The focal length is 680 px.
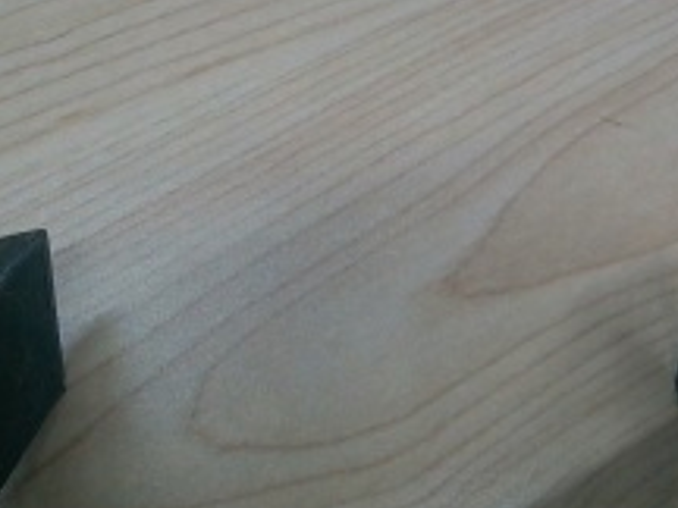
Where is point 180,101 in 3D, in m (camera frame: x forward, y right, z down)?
(0.120, -0.028, -0.027)

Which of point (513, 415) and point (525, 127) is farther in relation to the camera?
point (525, 127)

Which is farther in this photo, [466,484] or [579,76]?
[579,76]

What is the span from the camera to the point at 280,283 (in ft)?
0.35

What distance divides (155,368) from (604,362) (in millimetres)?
67

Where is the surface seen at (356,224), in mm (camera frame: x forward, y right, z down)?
(112, 3, -5)

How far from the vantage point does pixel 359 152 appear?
11.8 cm

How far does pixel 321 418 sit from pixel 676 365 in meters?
0.05

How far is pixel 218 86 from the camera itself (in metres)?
0.12

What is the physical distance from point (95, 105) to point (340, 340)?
61 mm

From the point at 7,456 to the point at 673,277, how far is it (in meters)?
0.10

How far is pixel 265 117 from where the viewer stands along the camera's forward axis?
0.392 feet

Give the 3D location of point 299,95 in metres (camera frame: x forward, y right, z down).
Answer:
(0.122, -0.007, -0.029)

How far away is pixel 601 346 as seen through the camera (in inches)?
4.14

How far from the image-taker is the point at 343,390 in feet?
0.33

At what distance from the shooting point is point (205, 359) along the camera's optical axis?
0.333 feet

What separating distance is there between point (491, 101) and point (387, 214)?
3.0 cm

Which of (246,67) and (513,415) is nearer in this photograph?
(513,415)

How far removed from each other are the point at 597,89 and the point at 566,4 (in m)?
0.02

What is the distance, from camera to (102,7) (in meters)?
0.13

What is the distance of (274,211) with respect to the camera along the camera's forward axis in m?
0.11
